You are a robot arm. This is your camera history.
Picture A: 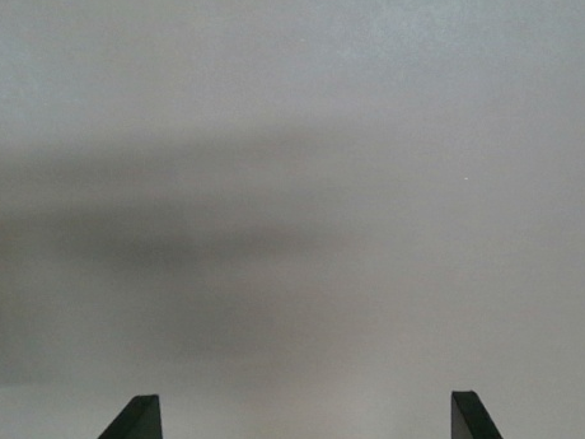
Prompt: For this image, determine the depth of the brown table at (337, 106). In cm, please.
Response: Somewhere near 52.2 cm.

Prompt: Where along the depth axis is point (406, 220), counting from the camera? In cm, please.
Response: Point (406, 220) sits about 55.0 cm away.

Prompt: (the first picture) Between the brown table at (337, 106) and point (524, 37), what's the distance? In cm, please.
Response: Approximately 20.5 cm.

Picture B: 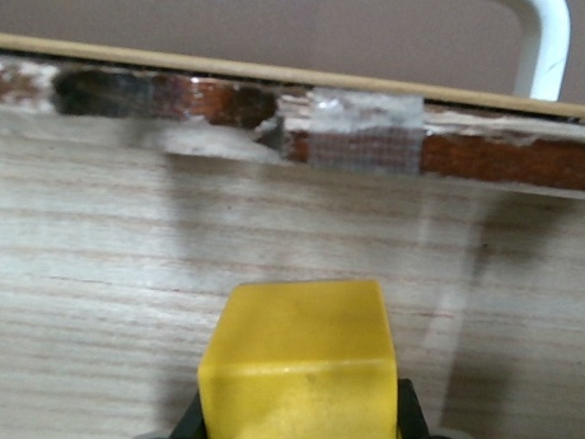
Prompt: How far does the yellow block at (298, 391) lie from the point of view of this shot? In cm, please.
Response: About 12.3 cm.

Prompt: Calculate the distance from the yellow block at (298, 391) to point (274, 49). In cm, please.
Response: My estimate is 19.0 cm.

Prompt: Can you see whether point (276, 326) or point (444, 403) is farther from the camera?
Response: I think point (444, 403).

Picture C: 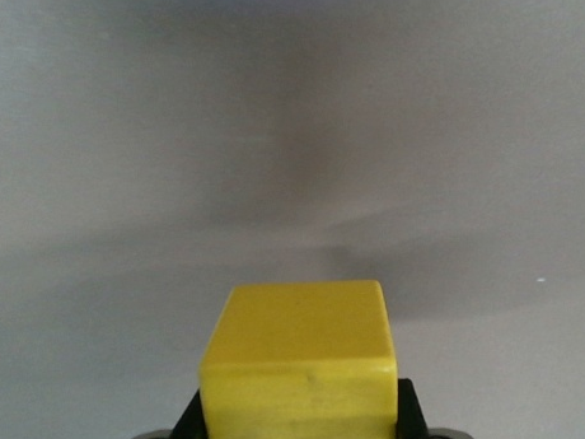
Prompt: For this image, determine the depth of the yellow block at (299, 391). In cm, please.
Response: 12.5 cm.

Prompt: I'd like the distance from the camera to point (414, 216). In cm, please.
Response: Estimated at 18.2 cm.

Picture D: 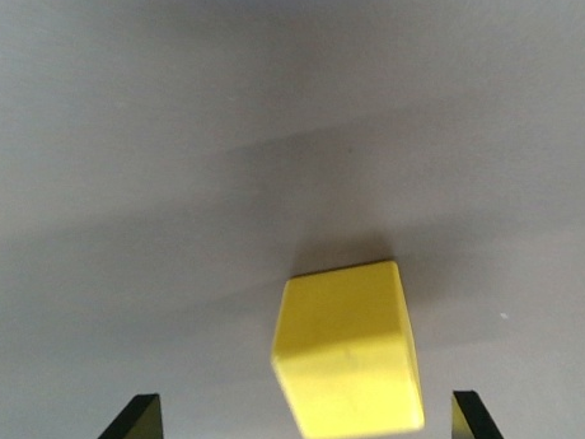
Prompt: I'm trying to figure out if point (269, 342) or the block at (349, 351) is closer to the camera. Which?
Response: It's the block at (349, 351).

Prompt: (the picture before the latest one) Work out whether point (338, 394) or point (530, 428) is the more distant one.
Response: Point (530, 428) is further away.

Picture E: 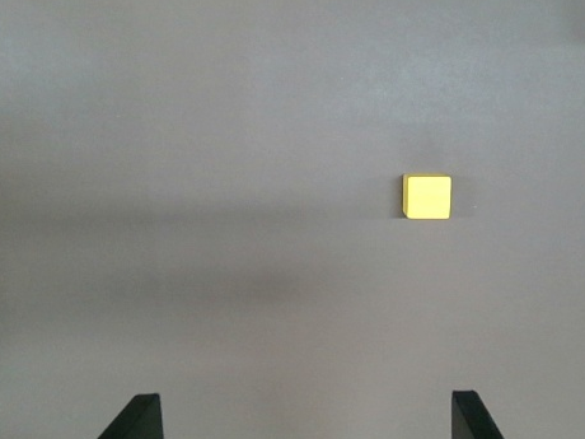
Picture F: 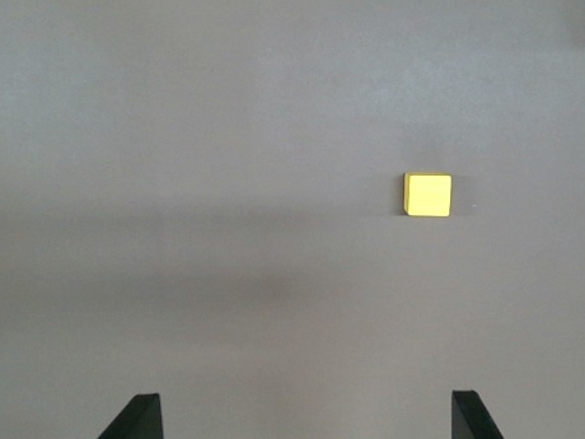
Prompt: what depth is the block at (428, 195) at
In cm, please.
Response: That's 58.3 cm.

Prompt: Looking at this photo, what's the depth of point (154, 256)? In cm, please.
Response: 68.1 cm, roughly.

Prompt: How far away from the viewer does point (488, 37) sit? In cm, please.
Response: The depth is 58.6 cm.

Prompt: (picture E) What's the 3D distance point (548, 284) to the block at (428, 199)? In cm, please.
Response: 21.0 cm

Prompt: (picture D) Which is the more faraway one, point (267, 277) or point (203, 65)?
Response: Point (267, 277) is deeper.

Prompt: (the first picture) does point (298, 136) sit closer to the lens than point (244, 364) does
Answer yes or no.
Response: Yes.

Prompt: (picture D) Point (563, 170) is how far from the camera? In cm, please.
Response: About 18.1 cm from the camera.

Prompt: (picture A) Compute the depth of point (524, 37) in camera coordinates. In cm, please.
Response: It's roughly 48.4 cm from the lens.

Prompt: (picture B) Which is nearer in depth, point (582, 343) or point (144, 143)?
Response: Looks like point (144, 143).

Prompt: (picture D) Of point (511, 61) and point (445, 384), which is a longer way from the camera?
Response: It's point (445, 384).

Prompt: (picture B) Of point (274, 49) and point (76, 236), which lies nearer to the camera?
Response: That's point (76, 236).

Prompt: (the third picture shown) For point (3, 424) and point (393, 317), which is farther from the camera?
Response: Point (3, 424), I'd say.

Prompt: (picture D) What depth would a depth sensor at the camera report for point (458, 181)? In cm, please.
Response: Point (458, 181) sits about 18.9 cm away.

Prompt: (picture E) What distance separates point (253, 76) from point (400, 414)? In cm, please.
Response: Estimated: 48.5 cm.

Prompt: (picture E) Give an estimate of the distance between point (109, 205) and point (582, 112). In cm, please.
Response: Around 60.5 cm, point to point.

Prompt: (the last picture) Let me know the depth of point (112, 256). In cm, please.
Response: Approximately 68.8 cm.

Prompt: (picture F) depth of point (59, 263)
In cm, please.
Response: The camera is 69.8 cm from point (59, 263).

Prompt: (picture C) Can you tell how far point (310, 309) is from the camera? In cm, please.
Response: 14.8 cm from the camera.

